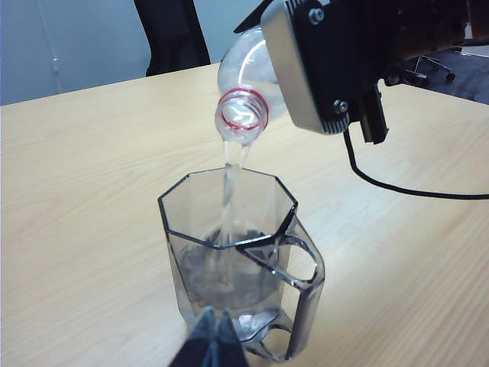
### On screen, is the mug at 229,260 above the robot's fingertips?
Yes.

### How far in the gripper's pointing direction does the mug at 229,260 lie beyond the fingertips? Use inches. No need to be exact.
~3 in.

